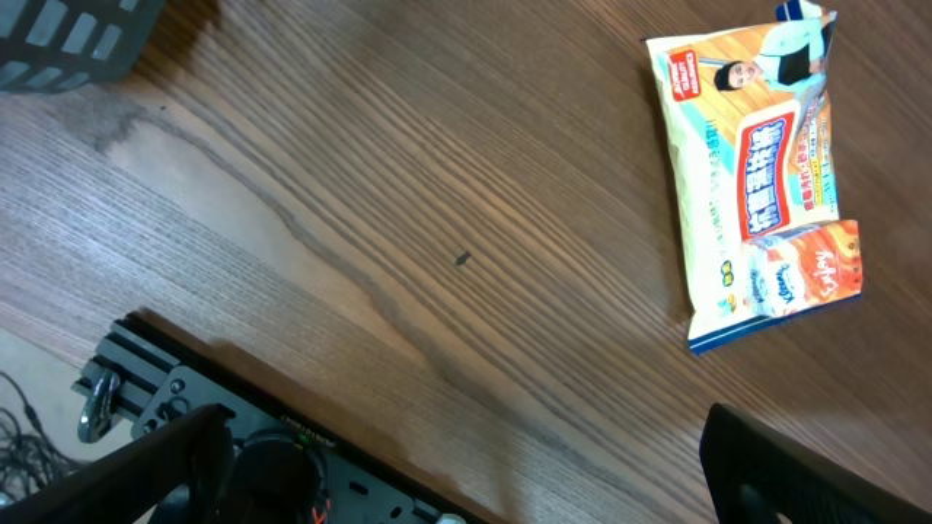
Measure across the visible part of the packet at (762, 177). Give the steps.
Real size ≈ 18.9 cm
Edges: (741, 28), (782, 318)
Size in the image = √((782 − 741)² + (318 − 28)²) = 293 px
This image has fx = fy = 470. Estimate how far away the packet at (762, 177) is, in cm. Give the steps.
Depth = focal length × real size ÷ size in the image = 470 × 18.9 ÷ 293 = 30.3 cm
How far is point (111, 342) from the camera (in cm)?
31.4
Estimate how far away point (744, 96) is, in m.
0.291
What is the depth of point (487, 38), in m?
0.315
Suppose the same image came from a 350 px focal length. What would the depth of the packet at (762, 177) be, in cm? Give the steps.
Depth = focal length × real size ÷ size in the image = 350 × 18.9 ÷ 293 = 22.6 cm
